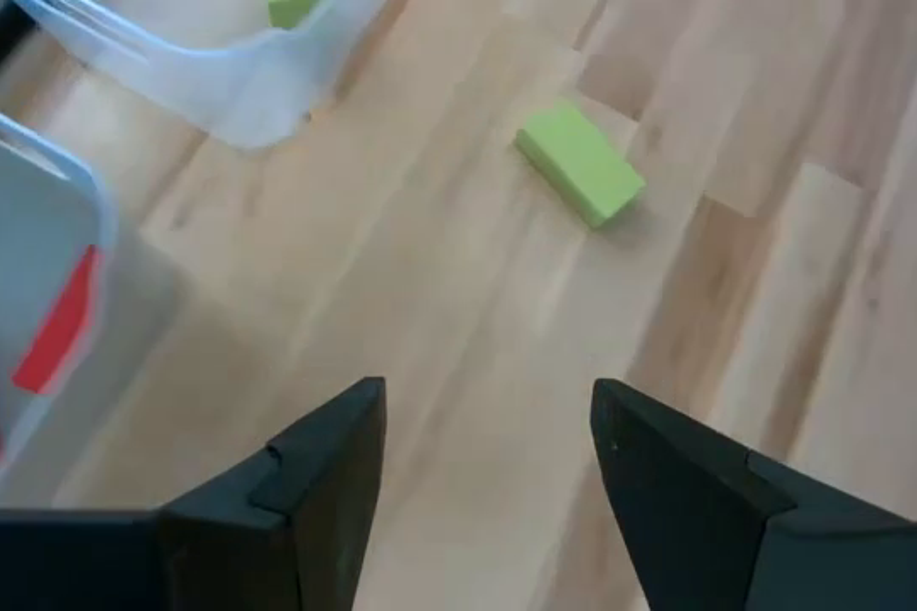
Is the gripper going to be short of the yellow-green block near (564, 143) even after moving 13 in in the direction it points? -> nope
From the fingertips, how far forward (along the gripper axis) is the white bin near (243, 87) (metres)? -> about 0.125 m
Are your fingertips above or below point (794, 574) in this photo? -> above
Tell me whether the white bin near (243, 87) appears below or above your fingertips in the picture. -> above
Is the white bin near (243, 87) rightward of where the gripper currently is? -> nope
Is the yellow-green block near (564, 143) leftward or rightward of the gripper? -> right
